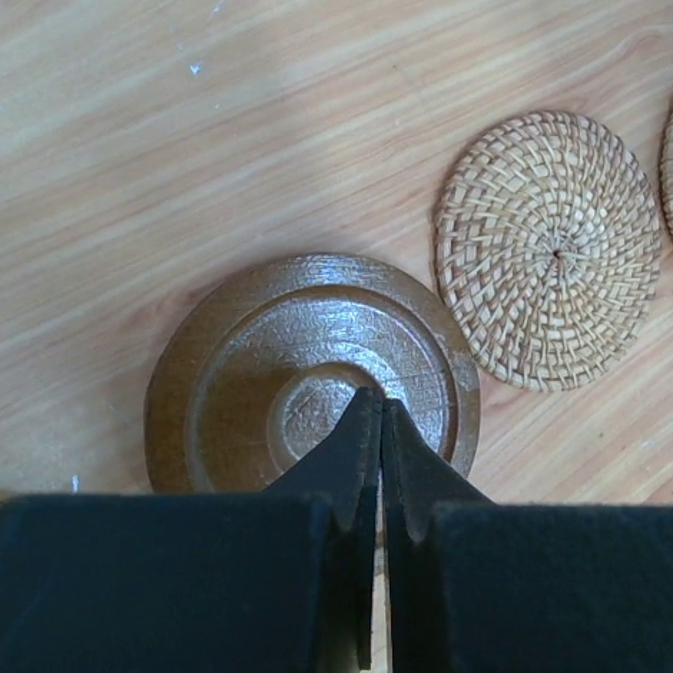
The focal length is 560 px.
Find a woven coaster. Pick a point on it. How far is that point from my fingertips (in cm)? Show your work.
Where the fingertips would meet: at (379, 404), depth ≈ 14.9 cm
Woven coaster: at (550, 229), depth ≈ 21.1 cm
Ahead = object depth − fingertip depth = 21.1 − 14.9 = 6.2 cm
Right of the fingertips ≈ 6.4 cm
Down from the fingertips ≈ -5.8 cm
Distance = √(ahead² + right² + down²) = √(6.2² + 6.4² + (-5.8)²) = 10.6 cm
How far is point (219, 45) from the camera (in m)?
0.16
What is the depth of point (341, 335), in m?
0.18
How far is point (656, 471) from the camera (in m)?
0.25
